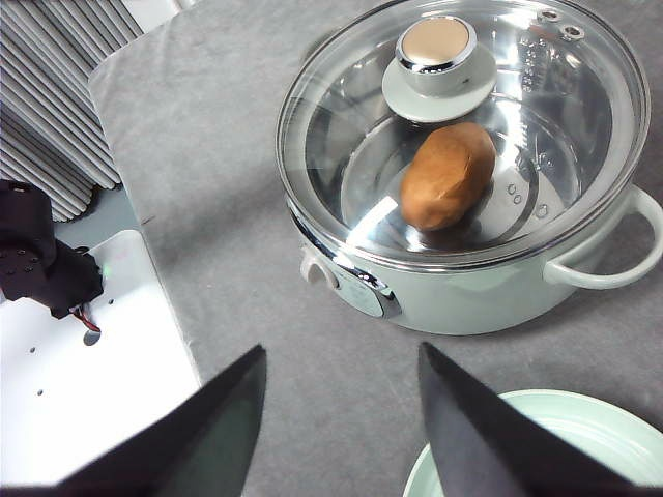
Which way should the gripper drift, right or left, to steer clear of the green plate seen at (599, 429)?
left

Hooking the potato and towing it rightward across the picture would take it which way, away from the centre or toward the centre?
away from the centre

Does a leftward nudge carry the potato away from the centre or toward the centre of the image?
toward the centre

